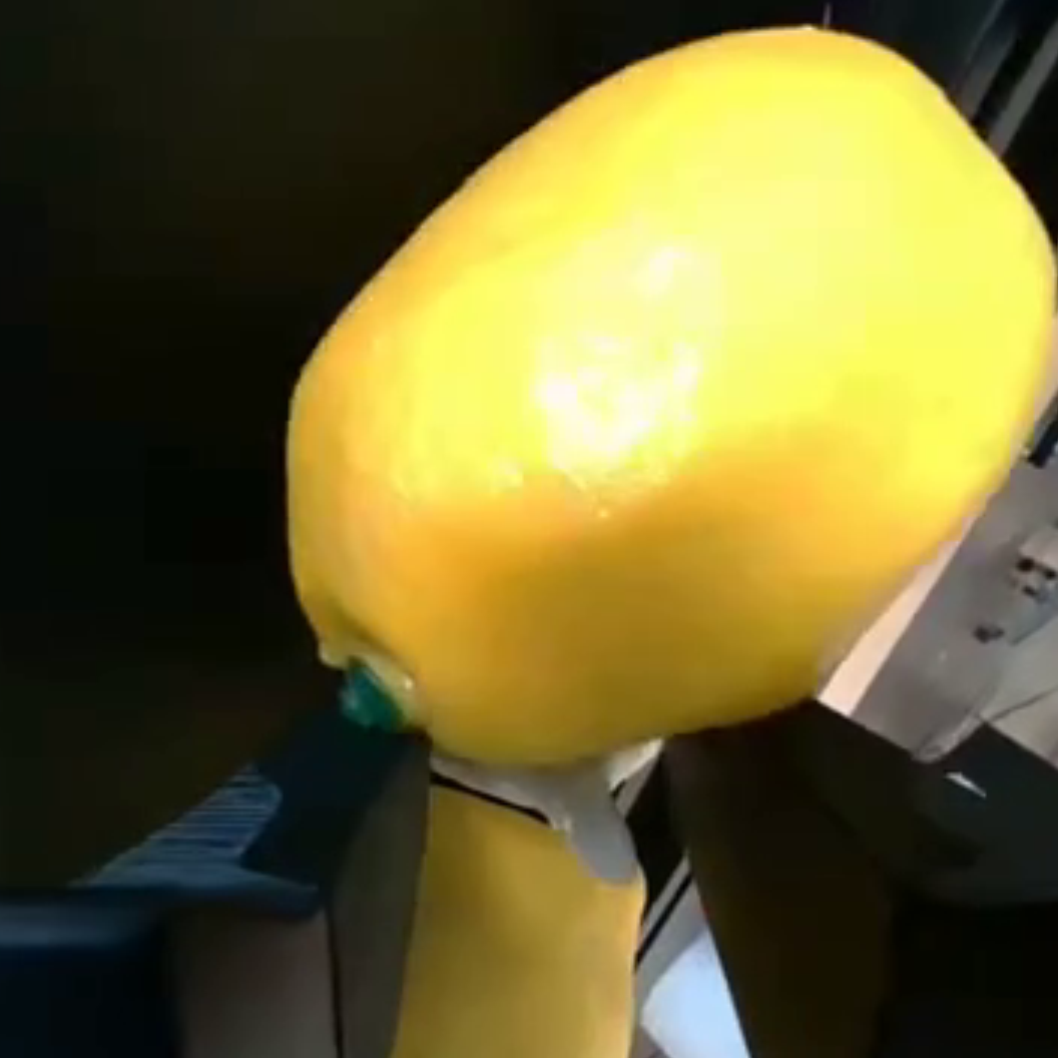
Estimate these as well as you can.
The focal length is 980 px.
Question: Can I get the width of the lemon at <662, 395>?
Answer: About 5.7 centimeters.

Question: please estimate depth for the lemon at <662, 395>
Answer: About 6.4 centimeters.

